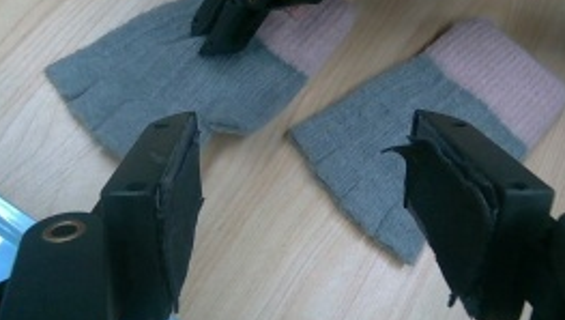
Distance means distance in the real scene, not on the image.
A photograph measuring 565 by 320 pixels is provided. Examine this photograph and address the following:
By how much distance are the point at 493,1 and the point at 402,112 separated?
0.128 metres

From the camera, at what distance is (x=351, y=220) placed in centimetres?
24.7

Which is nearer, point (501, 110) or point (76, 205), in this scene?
point (76, 205)

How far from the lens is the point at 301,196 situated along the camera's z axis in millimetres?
246

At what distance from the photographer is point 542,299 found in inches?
3.08

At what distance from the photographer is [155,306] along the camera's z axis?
0.083 metres

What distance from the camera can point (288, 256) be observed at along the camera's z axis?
9.20 inches

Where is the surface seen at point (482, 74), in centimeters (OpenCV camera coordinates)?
(12.0, -5.2, 28.3)

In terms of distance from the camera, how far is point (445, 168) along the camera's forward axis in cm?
9.5

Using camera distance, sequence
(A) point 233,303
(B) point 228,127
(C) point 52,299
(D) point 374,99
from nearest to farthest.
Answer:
(C) point 52,299 < (A) point 233,303 < (B) point 228,127 < (D) point 374,99

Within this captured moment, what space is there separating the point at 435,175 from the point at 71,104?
198 millimetres

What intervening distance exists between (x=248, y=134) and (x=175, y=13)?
8.1cm

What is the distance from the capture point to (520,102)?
27.9cm

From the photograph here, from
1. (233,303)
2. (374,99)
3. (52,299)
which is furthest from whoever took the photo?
(374,99)

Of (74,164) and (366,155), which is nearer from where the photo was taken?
(74,164)

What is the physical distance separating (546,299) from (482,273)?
10 millimetres

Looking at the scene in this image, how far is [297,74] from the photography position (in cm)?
26.0

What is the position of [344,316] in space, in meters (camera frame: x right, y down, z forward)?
(0.030, 0.077, 0.228)

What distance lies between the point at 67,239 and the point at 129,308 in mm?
19

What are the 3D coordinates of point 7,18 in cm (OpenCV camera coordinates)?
(-15.0, -7.7, 24.9)

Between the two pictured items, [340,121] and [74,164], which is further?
[340,121]

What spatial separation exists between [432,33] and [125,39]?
0.191 m

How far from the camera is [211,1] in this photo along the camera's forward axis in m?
0.237
